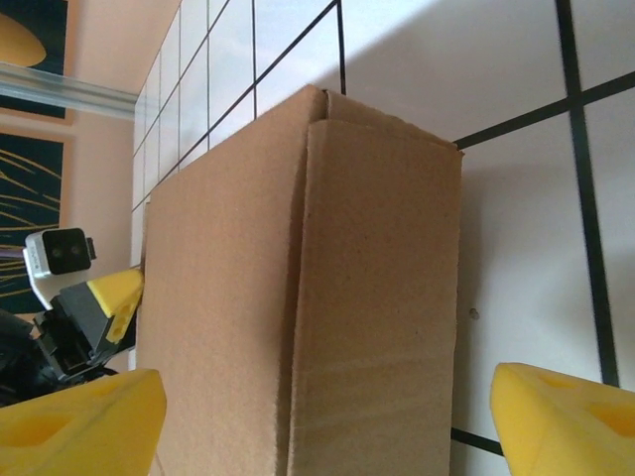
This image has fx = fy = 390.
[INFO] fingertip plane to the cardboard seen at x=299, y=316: 0.8cm
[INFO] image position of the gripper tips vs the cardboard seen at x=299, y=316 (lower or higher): lower
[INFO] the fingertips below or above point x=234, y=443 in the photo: above
